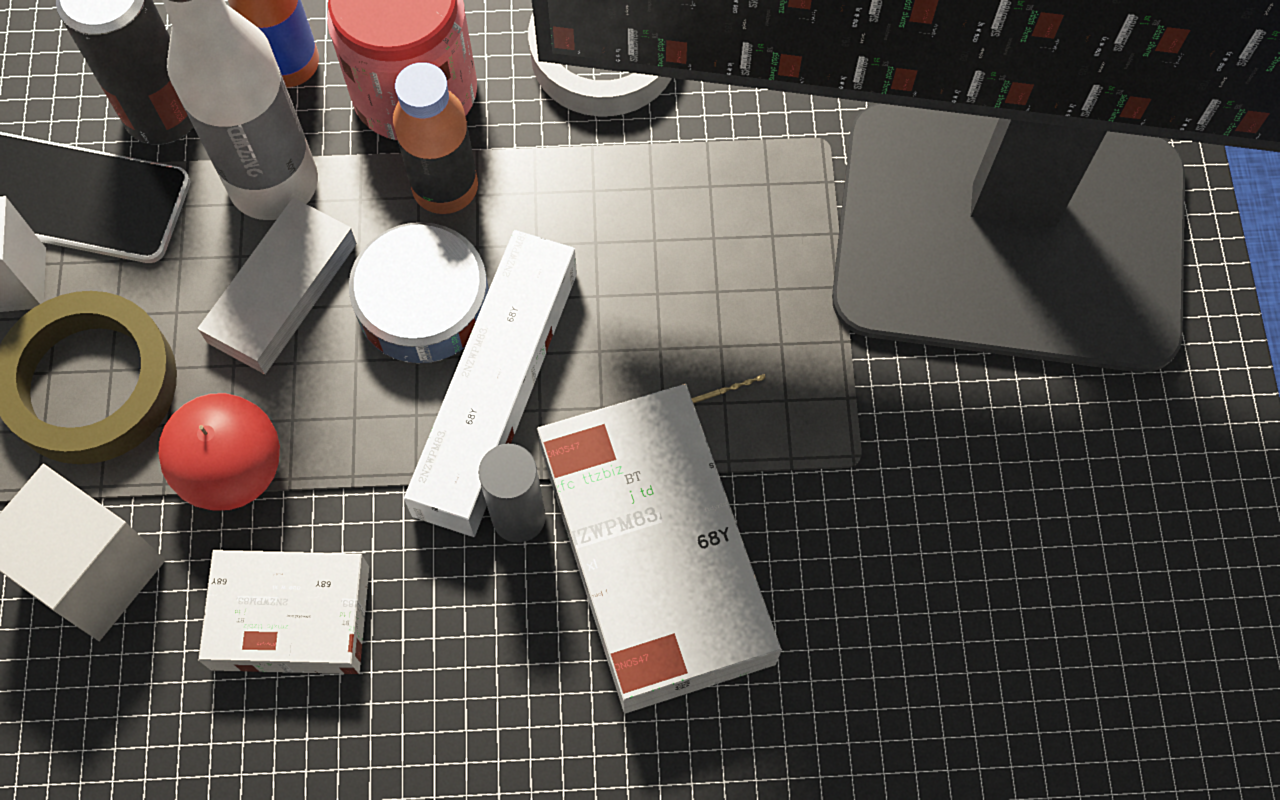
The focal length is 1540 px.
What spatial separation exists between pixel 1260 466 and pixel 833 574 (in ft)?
0.900

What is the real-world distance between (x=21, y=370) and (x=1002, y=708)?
625mm

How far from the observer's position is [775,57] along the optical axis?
846mm

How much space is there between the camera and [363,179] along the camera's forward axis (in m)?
1.018

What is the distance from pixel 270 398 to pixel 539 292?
18.1 centimetres

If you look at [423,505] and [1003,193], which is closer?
[423,505]

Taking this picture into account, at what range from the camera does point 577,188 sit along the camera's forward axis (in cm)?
101.5

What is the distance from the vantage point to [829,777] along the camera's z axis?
0.879m

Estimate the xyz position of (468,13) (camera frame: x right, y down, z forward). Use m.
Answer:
(-0.119, -0.268, 1.069)

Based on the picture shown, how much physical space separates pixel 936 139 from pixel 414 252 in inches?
13.79

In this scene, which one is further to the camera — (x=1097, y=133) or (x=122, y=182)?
(x=122, y=182)

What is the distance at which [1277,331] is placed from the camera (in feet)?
5.463

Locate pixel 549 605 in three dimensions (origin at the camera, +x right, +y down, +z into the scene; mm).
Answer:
(-54, 122, 916)

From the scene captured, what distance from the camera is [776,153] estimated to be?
1025 mm

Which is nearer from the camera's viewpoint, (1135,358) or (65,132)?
(1135,358)

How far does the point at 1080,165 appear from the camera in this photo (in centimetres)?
92.2

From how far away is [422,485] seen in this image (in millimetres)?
901
